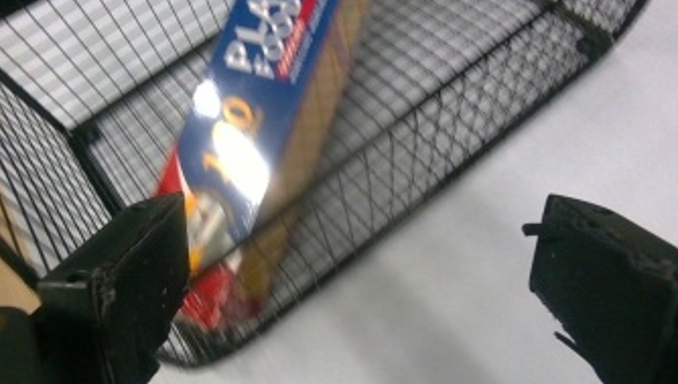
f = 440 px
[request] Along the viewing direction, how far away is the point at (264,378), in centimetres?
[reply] 22.2 centimetres.
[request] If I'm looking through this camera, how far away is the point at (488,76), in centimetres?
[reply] 29.3 centimetres.
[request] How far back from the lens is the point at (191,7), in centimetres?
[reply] 30.5 centimetres.
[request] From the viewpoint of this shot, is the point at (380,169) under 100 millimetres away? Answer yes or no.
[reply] No.
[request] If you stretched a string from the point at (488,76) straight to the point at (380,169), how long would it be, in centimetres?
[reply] 9.8 centimetres.
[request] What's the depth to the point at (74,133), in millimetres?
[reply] 300 millimetres.
